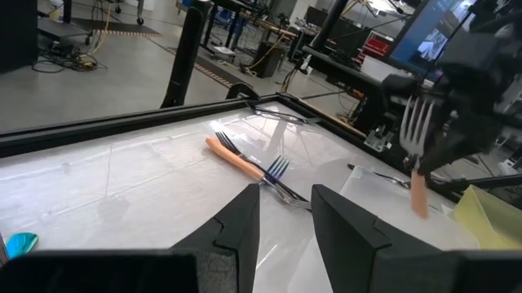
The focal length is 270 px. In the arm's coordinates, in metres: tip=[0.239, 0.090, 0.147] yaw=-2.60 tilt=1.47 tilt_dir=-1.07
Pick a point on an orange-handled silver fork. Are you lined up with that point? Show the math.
Orange-handled silver fork: at (417, 151)
Going straight down, the gripper lands: below the picture
Gap right in the picture ≈ 0.171 m
Gap up in the picture ≈ 0.168 m
Picture right, in the arm's axes = (cos(yaw), sin(yaw)) = (cos(-2.60), sin(-2.60)) = (-0.857, -0.516)
Picture up, in the arm's axes = (-sin(yaw), cos(yaw)) = (0.516, -0.857)
Move = gap right × picture right + gap up × picture up = 0.171 × (-0.857, -0.516) + 0.168 × (0.516, -0.857) = (-0.060, -0.232) m
Goal = tip + move = (0.239, 0.090) + (-0.060, -0.232) = (0.179, -0.142) m
Length of the move = √((-0.060)² + (-0.232)²) = 0.240 m
Lined up (within 0.02 m)? 0.240 ≥ 0.02, so no
